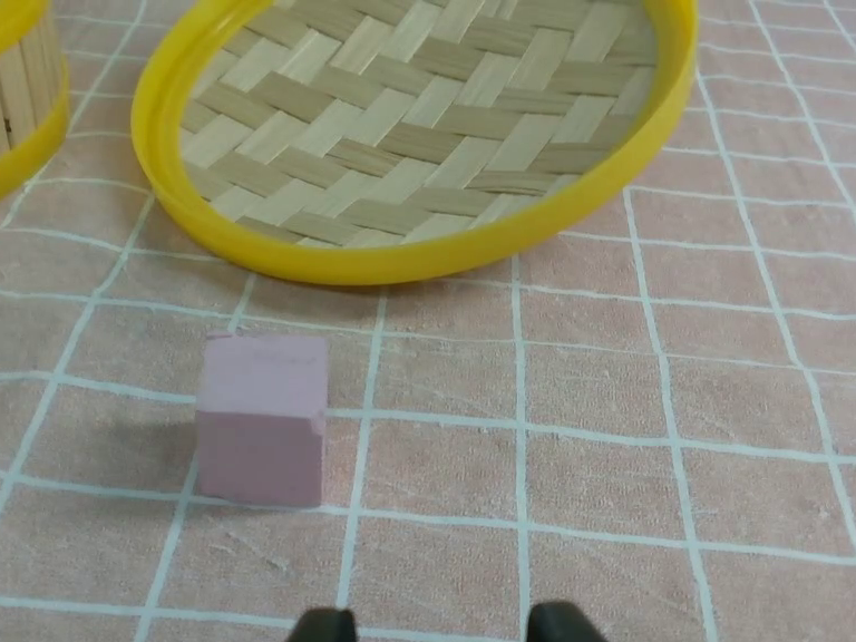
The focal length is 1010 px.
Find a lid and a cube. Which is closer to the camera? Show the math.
Lid: pixel (422, 124), depth ≈ 41.2 cm
Cube: pixel (261, 417), depth ≈ 26.3 cm
Depths: 26.3 < 41.2
Answer: cube
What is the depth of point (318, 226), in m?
0.376
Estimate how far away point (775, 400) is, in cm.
33.1
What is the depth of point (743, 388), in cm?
33.4
